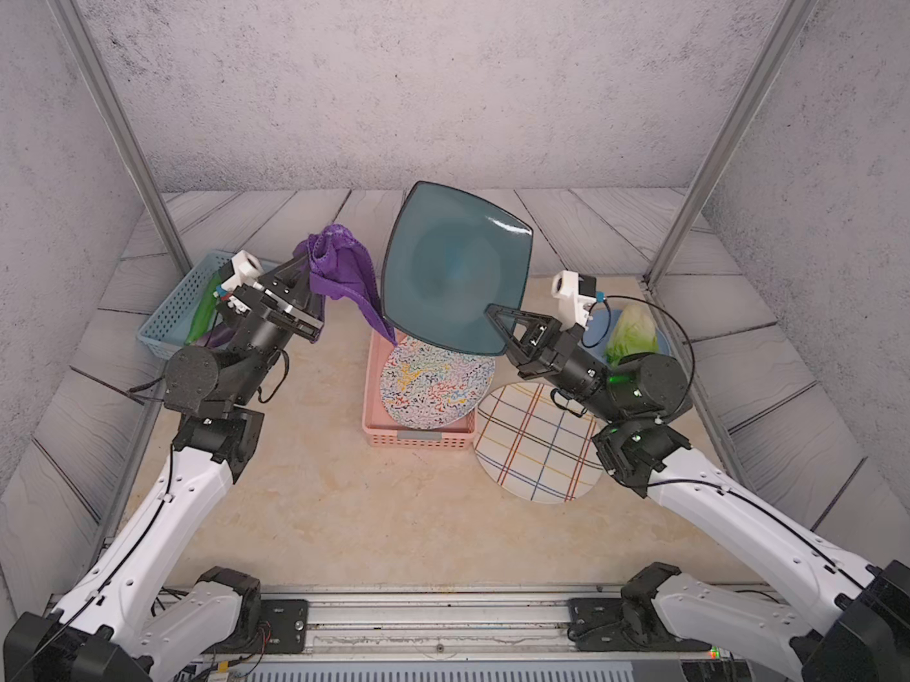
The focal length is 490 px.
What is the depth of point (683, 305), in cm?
122.5
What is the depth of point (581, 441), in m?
0.945
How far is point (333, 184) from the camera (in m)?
1.076
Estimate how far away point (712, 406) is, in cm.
105.0
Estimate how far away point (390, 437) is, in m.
0.902
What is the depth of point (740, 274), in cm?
96.6
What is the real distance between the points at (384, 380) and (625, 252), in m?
0.693
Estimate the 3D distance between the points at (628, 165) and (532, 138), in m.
0.222
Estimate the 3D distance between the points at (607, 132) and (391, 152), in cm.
43.6
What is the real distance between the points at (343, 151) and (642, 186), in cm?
65.9
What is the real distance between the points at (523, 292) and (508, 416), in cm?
44.5
